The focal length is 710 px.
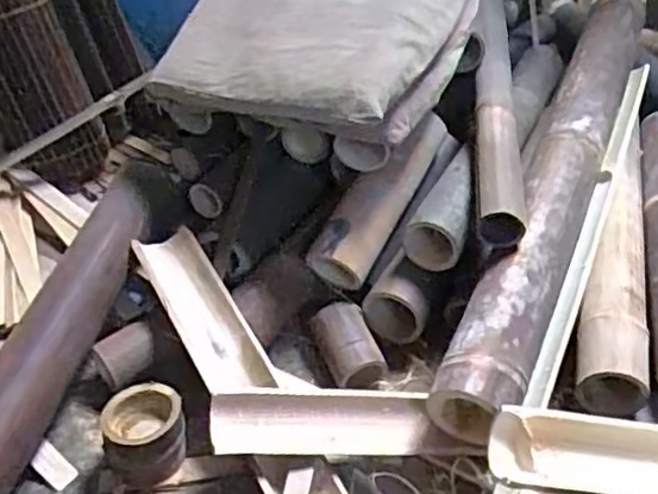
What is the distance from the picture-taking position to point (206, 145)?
93.3cm

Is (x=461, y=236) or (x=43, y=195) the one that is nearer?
(x=461, y=236)

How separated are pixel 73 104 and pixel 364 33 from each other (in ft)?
1.257

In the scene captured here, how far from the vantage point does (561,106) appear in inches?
36.81

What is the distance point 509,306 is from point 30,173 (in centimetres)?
59.5

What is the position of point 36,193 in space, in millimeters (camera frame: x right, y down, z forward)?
(-353, -65, 880)

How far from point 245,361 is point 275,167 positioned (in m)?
0.278

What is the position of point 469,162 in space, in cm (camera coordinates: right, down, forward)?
(17.1, -10.3, 85.8)

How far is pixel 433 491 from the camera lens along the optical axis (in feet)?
2.317

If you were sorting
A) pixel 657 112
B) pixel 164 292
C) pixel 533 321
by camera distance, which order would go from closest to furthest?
pixel 533 321, pixel 164 292, pixel 657 112

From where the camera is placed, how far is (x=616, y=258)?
763 mm

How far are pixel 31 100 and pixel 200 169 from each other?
0.221 meters

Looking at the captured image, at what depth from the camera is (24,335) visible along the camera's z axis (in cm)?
71.6

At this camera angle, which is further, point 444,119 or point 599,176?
point 444,119

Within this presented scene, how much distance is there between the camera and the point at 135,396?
707 mm

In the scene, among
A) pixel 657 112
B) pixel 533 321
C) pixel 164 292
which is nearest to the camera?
pixel 533 321

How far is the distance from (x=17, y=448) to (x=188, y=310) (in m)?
0.208

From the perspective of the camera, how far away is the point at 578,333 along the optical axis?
0.715 m

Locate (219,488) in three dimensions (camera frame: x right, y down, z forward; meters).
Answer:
(-0.104, 0.231, 0.689)

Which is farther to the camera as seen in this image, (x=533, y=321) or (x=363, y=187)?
(x=363, y=187)

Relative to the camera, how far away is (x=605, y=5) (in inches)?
42.83

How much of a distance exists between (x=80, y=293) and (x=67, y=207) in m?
0.199

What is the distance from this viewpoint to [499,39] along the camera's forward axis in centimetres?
104.3
